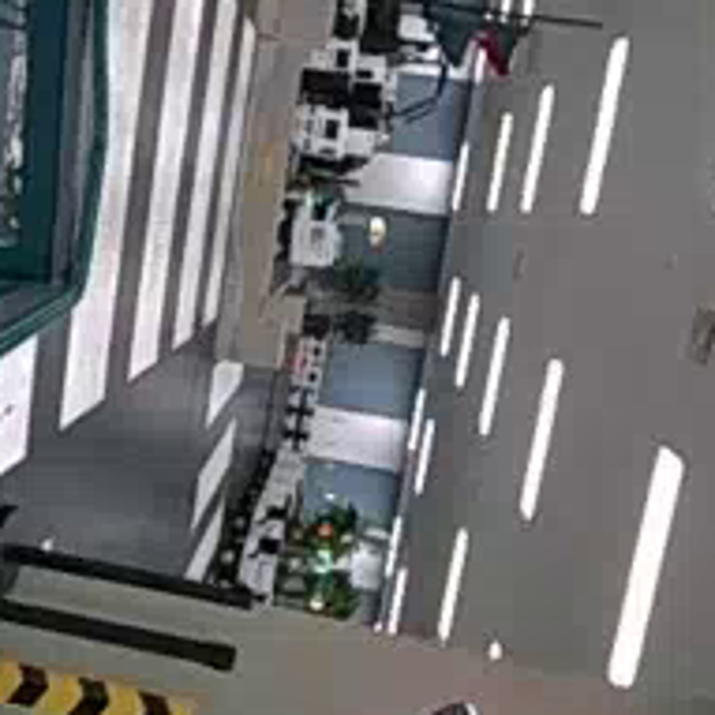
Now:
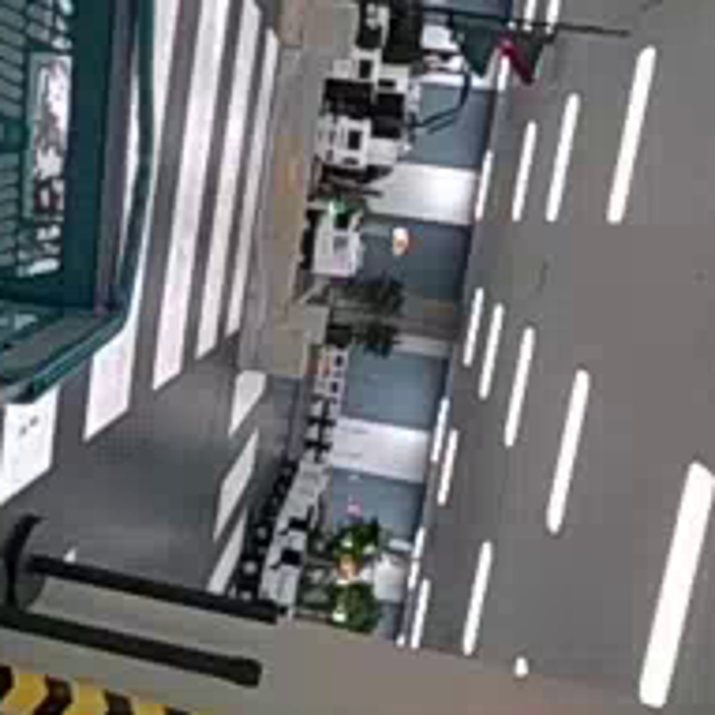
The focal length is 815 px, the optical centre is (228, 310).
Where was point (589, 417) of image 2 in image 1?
[562, 408]
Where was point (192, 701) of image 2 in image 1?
[168, 686]
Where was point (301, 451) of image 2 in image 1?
[279, 440]
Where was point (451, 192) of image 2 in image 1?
[427, 183]
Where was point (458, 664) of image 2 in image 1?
[433, 649]
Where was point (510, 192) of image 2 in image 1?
[486, 183]
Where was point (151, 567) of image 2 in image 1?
[128, 555]
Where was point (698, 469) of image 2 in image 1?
[666, 454]
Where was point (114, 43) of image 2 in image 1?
[68, 17]
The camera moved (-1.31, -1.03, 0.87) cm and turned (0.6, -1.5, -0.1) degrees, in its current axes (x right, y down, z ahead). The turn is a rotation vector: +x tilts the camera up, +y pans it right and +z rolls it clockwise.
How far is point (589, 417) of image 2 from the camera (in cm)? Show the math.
Match in image 1: (562, 408)
Lens distortion: small
With the camera's turn undone = (562, 408) rotated by (-0.6, 1.5, 0.1) degrees = (587, 418)
Parallax in x = 587 − 589 = -2 px, too small to triangulate
Depth by eye ≈ 588.3 cm
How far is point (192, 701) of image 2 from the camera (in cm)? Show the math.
Match in image 1: (168, 686)
Lens distortion: small
With the camera's turn undone = (168, 686) rotated by (-0.6, 1.5, 0.1) degrees = (189, 696)
Parallax in y = 696 − 701 = -5 px, too small to triangulate
Depth by eye ≈ 245.2 cm
